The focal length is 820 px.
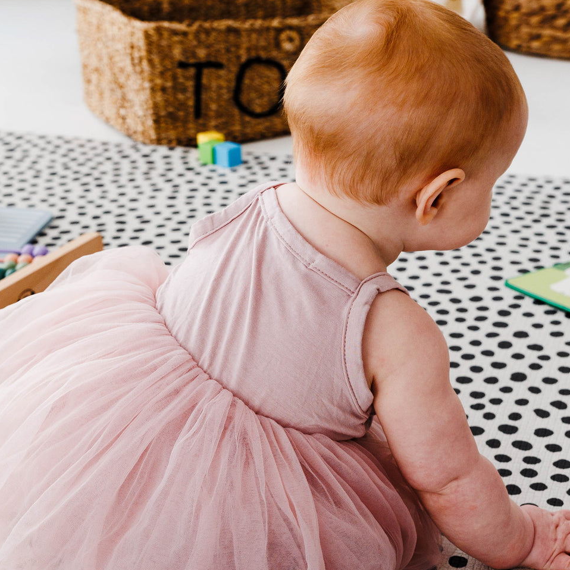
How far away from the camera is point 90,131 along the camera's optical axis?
1929 mm

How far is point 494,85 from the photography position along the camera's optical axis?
59cm

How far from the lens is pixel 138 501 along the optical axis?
2.03 feet

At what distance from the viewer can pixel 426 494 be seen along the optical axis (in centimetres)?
67

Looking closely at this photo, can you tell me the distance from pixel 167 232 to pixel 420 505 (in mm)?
831

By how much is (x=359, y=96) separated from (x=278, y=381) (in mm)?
224

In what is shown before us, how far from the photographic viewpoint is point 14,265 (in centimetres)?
123

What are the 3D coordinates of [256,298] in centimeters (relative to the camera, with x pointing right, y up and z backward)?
(-2, -1, -65)

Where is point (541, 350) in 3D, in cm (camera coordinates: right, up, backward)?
(34, -9, -107)

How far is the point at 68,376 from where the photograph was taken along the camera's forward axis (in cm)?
67

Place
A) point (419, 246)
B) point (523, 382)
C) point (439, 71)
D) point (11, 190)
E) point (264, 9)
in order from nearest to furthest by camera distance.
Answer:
point (439, 71) → point (419, 246) → point (523, 382) → point (11, 190) → point (264, 9)

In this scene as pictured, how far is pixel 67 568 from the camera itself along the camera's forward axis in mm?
605

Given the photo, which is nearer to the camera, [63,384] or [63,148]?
[63,384]

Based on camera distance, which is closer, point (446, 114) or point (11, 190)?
point (446, 114)

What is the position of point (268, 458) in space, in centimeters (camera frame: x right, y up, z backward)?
(-1, -13, -63)

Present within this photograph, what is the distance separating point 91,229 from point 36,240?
96mm

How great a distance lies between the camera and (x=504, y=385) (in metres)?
1.00

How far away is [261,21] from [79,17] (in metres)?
0.49

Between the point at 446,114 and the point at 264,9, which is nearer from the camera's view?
the point at 446,114

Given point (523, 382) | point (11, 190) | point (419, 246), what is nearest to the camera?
point (419, 246)

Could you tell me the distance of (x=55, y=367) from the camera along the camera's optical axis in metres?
0.68

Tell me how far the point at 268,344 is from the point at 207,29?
3.96 feet

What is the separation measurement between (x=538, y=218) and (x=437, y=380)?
931 millimetres
